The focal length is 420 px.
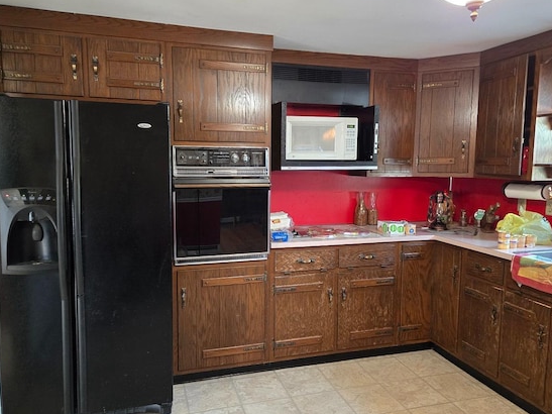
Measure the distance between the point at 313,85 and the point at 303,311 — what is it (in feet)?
5.37

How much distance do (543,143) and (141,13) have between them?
2.61m

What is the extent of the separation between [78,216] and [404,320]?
7.81 feet

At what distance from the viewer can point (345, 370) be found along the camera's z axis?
2.94 meters

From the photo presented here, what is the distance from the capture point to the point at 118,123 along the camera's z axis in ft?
7.02

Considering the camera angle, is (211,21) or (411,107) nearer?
(211,21)

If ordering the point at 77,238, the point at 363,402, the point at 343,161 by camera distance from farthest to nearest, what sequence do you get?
the point at 343,161 > the point at 363,402 > the point at 77,238

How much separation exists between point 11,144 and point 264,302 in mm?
1731

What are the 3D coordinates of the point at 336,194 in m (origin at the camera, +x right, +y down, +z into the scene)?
(0.50, -0.10, 3.48)

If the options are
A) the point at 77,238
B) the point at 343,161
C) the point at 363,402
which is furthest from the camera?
the point at 343,161

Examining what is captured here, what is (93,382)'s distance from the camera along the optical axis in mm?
2202

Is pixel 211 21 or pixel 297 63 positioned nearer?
pixel 211 21

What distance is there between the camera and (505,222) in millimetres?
2862

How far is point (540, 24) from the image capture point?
2.51 meters

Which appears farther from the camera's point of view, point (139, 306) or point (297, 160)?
point (297, 160)

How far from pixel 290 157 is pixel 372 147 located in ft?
2.05

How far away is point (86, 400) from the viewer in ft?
7.20

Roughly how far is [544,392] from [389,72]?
232 centimetres

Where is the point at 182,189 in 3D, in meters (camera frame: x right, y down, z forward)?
(-0.57, -0.11, 2.52)

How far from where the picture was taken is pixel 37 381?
2.13 m

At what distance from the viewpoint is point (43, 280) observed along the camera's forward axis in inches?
82.2

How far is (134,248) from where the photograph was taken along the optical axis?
87.2 inches

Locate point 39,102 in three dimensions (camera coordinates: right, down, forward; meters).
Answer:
(-1.15, -0.51, 2.02)
